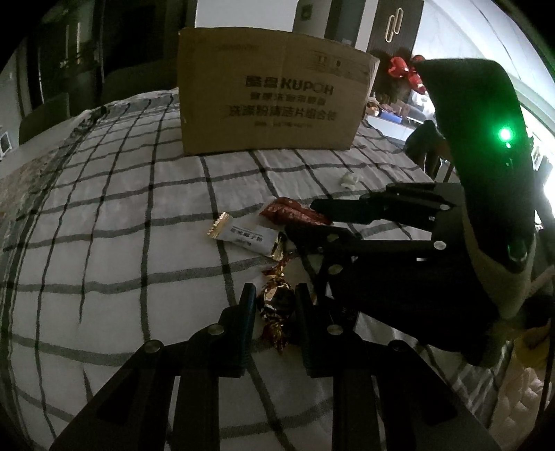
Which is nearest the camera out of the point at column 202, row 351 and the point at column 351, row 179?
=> the point at column 202, row 351
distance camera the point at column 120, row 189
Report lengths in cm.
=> 17.8cm
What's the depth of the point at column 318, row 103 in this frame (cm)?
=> 21.1cm
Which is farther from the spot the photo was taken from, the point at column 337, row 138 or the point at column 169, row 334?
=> the point at column 337, row 138
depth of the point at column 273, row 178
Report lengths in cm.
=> 21.3cm
